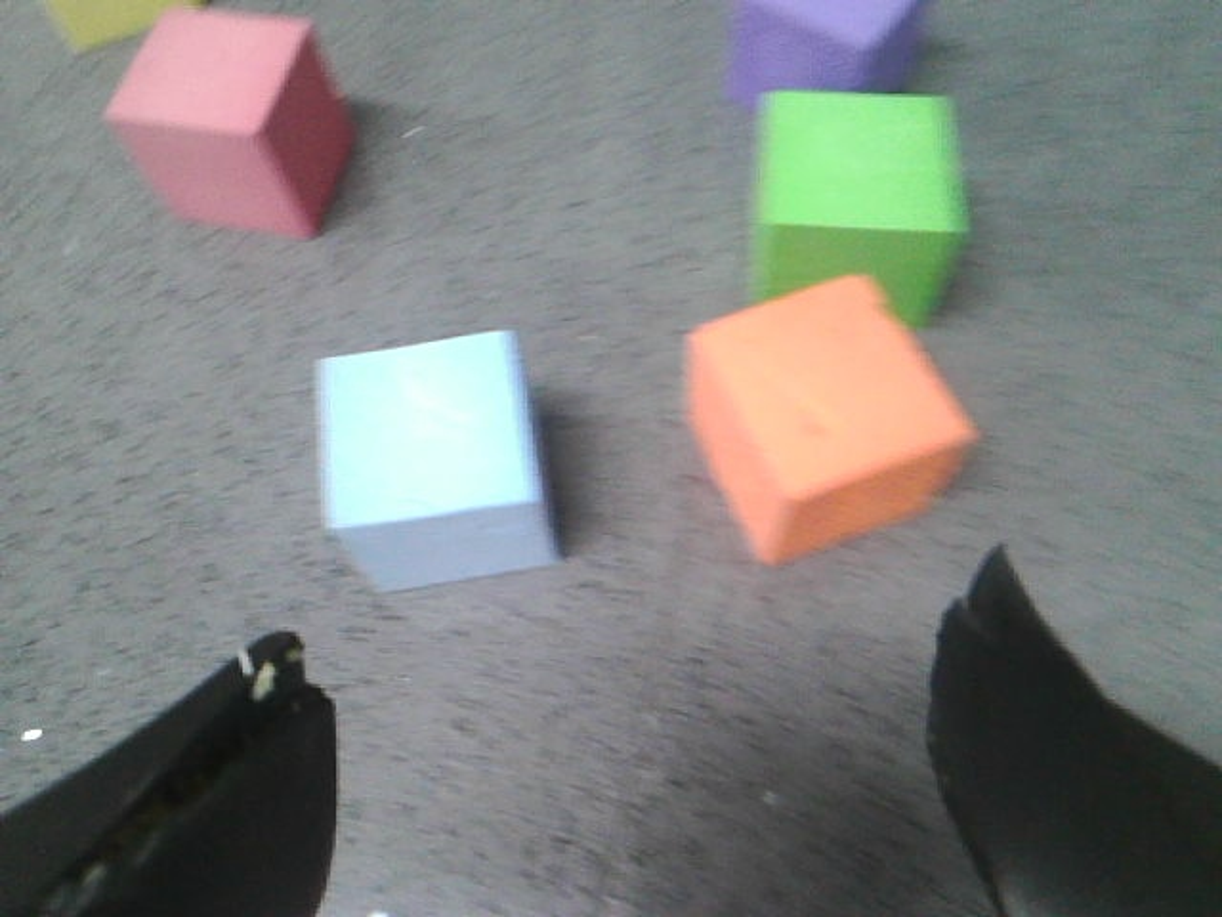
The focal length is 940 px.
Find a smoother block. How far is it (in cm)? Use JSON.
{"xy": [829, 425], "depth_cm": 27.5}
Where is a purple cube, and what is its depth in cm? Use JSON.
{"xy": [850, 46], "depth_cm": 34.8}
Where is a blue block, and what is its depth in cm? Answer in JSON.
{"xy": [434, 491], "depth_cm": 27.2}
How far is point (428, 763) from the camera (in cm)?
29.4
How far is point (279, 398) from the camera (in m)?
0.355
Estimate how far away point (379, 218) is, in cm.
39.2
